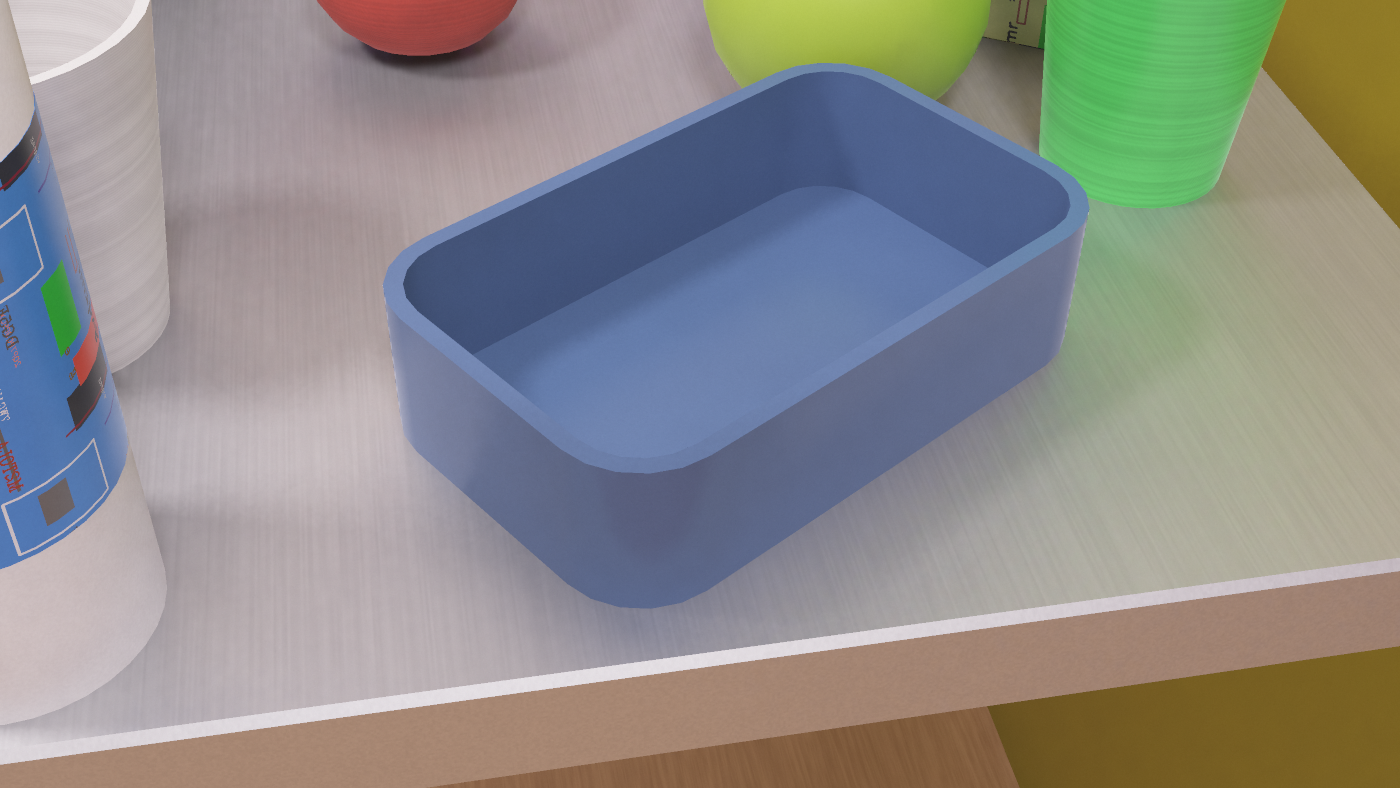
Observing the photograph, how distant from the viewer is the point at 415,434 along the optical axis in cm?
38.5

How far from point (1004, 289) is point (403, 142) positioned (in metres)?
0.191

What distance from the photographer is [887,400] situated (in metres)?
0.370

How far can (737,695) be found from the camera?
1.157 feet

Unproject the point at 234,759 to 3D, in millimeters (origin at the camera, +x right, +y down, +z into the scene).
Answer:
(-91, 72, 336)

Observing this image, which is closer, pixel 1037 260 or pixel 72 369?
pixel 72 369

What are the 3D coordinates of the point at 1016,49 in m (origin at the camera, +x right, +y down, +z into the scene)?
(0.098, -0.107, 0.531)

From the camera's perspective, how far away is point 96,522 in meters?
0.318

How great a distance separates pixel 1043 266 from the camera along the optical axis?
1.274ft

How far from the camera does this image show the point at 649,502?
33.4cm

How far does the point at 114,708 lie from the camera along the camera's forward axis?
1.090 ft

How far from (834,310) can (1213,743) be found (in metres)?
0.668

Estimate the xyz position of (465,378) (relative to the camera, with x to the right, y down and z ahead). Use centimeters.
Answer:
(-4.8, -0.3, 35.2)

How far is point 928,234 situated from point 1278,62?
18.10 inches

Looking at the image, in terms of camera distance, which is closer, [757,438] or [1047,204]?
[757,438]

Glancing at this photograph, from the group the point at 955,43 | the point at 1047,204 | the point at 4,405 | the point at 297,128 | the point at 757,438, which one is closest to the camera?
the point at 4,405

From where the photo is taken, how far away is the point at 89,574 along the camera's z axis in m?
0.321

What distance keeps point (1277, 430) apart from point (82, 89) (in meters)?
0.275

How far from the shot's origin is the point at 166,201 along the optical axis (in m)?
0.462

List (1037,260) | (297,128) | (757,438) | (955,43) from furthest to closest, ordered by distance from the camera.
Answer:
(297,128) > (955,43) > (1037,260) > (757,438)

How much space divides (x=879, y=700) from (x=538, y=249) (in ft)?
0.436

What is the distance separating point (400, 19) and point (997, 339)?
20.6 cm

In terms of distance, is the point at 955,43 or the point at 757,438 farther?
the point at 955,43
